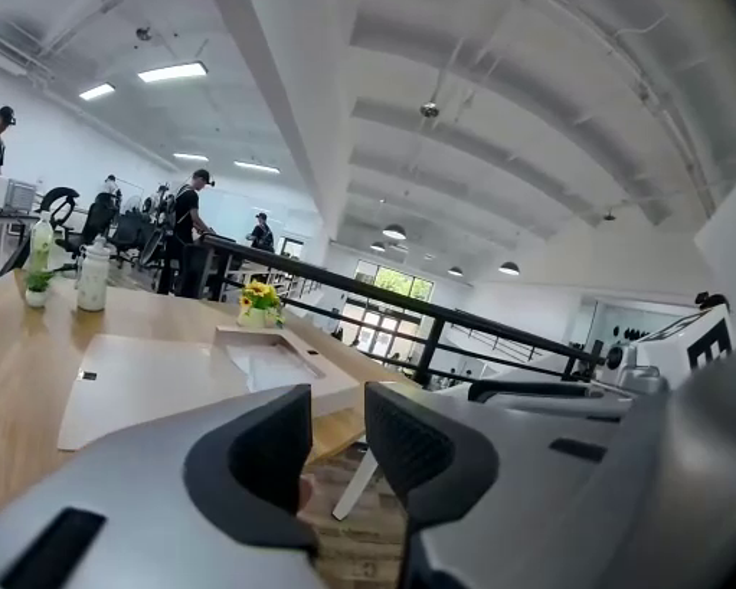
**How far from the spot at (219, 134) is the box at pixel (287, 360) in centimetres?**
574 cm

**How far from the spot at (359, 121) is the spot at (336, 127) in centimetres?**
87 cm

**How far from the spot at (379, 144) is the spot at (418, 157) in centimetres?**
81 cm

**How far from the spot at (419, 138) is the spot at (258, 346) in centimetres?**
414 cm

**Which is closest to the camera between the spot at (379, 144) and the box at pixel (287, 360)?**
The box at pixel (287, 360)

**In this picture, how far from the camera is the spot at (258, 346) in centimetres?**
56 cm

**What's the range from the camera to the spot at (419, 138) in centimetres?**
329 cm

